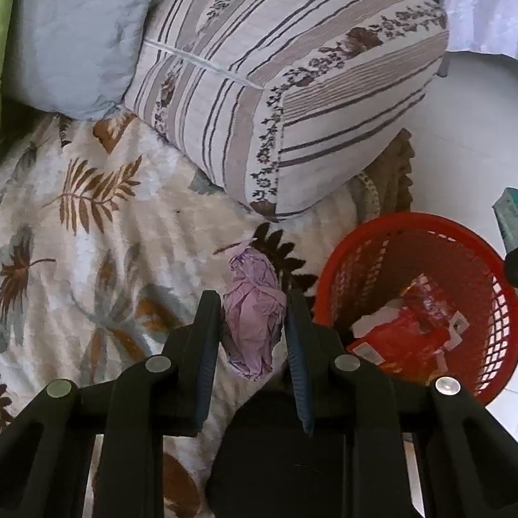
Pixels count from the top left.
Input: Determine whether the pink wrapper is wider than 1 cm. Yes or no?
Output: yes
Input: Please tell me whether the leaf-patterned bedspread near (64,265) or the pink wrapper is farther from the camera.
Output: leaf-patterned bedspread
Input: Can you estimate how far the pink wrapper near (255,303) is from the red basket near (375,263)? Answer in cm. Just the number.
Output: 26.1
